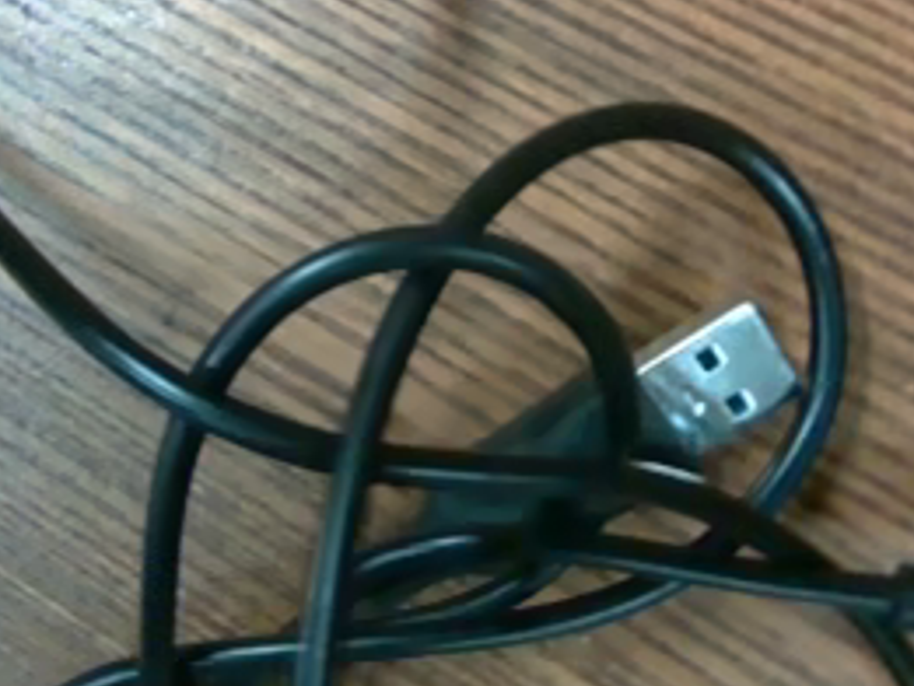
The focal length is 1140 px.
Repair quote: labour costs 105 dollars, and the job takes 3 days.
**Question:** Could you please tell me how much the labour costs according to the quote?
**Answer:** The labour costs 105 dollars.

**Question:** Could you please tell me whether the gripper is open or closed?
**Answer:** No gripper is visible.

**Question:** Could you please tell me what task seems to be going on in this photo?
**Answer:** No task is clearly under way, as the photo only shows a cable lying on a wood-grain surface.

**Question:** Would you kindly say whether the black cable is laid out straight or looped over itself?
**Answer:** The black cable is looped over itself.

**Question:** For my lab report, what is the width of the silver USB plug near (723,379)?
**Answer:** 1.5 centimeters

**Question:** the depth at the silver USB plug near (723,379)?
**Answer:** 11.3 centimeters

